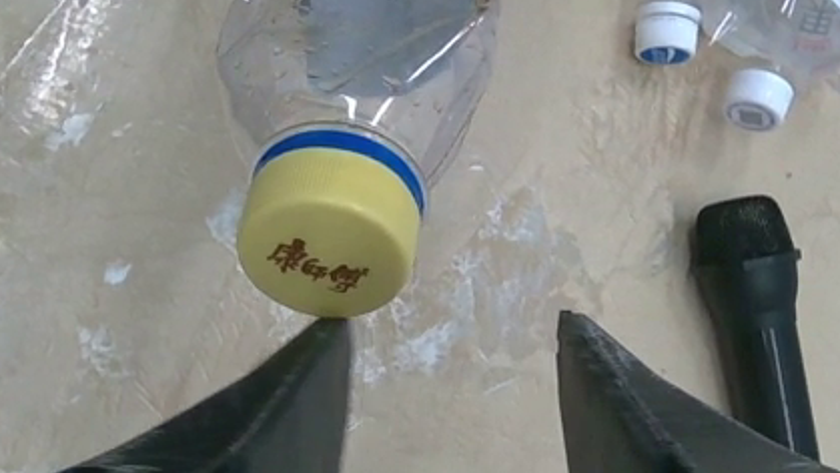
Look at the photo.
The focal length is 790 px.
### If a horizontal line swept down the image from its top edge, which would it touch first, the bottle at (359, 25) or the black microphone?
the bottle

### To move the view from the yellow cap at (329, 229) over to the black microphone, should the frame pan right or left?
right

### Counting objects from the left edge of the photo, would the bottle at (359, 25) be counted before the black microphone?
yes

